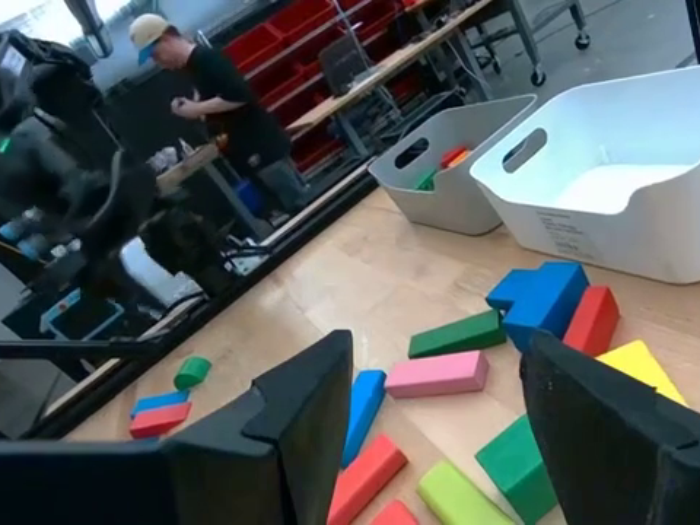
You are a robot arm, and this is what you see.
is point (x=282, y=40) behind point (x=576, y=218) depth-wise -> Yes.
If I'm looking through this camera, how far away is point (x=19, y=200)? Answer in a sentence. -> Looking through the camera, point (x=19, y=200) is about 16.4 in away.
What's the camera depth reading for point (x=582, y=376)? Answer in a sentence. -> The estimated depth of point (x=582, y=376) from the camera is 3.0 in.
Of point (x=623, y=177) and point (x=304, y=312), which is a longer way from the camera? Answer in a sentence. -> Between point (x=623, y=177) and point (x=304, y=312), the more distant from the lens is point (x=304, y=312).
